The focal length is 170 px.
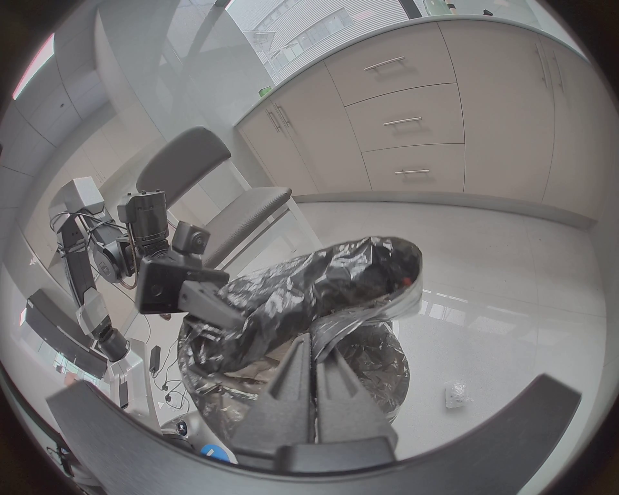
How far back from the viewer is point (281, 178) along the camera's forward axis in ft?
3.882

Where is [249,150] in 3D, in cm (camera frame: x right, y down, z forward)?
(-44.6, -71.8, 108.0)

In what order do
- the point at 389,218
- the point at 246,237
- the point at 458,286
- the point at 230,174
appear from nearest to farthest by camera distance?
the point at 246,237, the point at 458,286, the point at 389,218, the point at 230,174

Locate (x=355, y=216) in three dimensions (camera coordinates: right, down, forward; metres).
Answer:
(0.270, -0.184, 0.954)

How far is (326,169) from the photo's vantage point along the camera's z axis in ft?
2.965

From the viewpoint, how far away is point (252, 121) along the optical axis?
0.865 meters

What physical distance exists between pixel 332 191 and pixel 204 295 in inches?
39.65

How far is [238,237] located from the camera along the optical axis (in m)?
0.383

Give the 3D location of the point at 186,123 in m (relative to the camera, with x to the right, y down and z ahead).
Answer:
(-0.772, -0.774, 0.739)

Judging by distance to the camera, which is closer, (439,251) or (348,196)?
(439,251)

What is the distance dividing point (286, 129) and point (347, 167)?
1.341ft

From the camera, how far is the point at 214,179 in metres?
0.945

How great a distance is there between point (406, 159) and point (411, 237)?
0.343m

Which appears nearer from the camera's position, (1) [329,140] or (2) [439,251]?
(2) [439,251]

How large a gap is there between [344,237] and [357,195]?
31.7cm

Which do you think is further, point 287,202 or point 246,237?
point 287,202

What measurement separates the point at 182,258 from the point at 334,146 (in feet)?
2.770

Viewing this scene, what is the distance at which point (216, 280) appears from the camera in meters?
0.175

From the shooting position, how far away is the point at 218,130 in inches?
35.31

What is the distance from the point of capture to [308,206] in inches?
51.23

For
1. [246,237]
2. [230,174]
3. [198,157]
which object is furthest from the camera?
[230,174]

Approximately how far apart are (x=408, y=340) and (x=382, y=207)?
710 millimetres

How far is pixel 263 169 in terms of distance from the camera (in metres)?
1.198
